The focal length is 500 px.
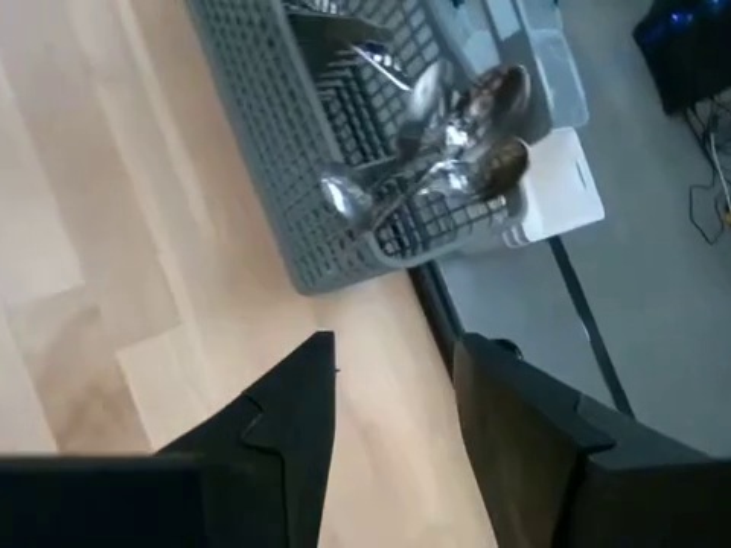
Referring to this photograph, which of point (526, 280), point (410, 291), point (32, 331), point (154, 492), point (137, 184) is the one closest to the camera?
point (154, 492)

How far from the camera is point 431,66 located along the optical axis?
11.90 inches

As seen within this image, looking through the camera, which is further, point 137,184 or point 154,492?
point 137,184

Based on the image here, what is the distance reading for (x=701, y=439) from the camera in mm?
1993

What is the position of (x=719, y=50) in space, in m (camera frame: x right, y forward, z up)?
(1.505, 2.120, 0.949)

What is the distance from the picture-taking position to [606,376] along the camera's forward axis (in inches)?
70.76

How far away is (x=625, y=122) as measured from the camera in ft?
7.082

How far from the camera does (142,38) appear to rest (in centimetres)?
36.6

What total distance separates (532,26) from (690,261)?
4.253 feet

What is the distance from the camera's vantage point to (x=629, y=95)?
2213 millimetres

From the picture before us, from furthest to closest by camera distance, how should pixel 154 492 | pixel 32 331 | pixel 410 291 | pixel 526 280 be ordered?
pixel 526 280, pixel 410 291, pixel 32 331, pixel 154 492

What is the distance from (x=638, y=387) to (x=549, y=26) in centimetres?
132.7

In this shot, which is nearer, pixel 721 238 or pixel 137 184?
pixel 137 184

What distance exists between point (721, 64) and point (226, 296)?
8.444 feet

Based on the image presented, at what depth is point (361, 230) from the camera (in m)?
0.276

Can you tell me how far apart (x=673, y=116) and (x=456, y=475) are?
2.550m

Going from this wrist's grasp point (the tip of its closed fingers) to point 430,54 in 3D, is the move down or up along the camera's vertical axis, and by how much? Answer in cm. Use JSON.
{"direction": "up", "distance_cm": 15.4}

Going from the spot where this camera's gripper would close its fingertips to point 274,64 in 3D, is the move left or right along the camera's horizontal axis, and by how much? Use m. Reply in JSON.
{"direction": "left", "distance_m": 0.063}

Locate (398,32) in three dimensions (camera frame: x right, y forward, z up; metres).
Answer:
(0.021, 0.321, 0.157)

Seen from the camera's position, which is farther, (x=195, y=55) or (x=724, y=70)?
(x=724, y=70)

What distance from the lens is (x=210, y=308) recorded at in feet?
1.160

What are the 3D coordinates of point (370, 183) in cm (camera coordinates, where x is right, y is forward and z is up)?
(0.3, 28.2, 5.2)

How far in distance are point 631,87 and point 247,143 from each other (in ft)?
7.794

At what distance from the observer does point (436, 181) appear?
11.46 inches

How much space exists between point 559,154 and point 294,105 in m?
1.372

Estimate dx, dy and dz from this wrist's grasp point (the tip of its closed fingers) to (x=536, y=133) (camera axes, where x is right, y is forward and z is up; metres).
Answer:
(0.086, 0.163, 0.095)

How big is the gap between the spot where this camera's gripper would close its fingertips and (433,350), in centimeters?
33.8
